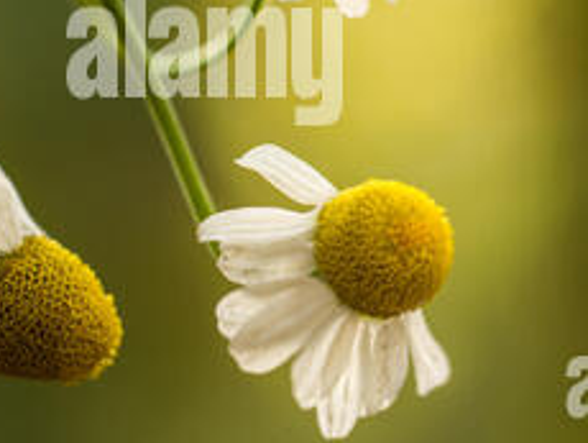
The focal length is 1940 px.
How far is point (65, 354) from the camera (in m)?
0.101
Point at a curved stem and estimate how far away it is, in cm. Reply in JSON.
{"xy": [218, 39], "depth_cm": 11.1}
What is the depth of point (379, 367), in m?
0.107
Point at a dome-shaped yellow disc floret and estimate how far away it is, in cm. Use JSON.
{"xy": [44, 318], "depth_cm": 10.1}
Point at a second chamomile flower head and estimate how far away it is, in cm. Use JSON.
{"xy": [333, 288], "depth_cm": 10.7}
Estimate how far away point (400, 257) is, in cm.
10.6
